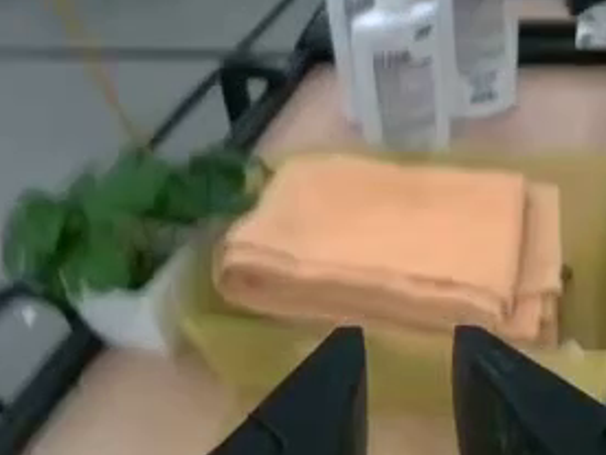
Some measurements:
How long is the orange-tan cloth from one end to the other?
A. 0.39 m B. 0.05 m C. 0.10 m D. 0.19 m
D. 0.19 m

